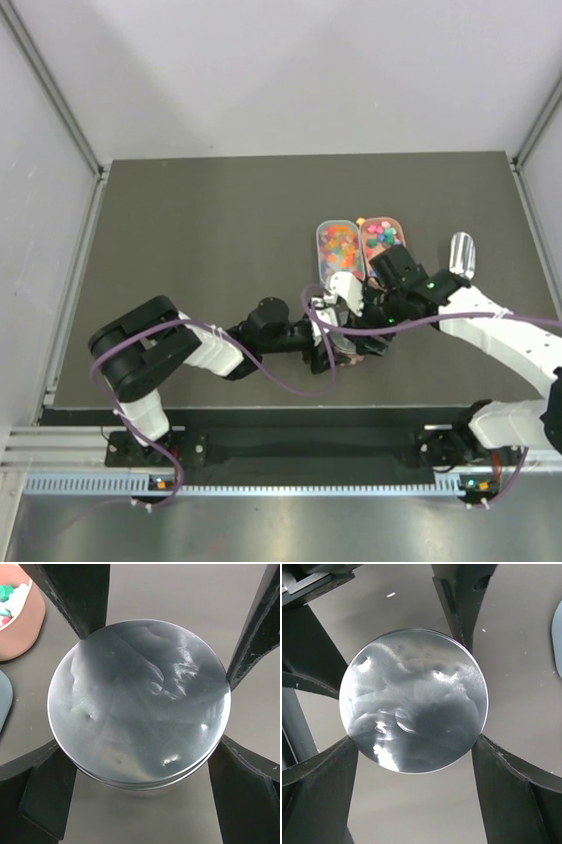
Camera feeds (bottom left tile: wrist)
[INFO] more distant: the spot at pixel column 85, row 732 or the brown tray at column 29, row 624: brown tray at column 29, row 624
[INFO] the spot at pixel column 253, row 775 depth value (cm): 8.2
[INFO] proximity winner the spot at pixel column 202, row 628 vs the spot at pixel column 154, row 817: spot at pixel column 154, row 817
